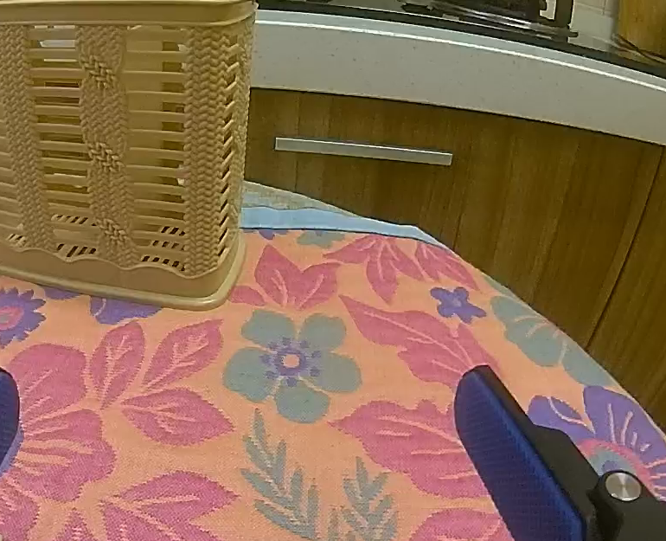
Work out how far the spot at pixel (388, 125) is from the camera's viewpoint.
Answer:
40.3 cm
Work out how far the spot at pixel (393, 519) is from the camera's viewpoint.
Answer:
17.4 cm
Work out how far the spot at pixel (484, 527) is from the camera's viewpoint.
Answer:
17.3 cm
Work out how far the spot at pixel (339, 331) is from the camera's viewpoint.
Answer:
25.2 cm
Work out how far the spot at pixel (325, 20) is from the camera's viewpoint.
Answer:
38.9 cm
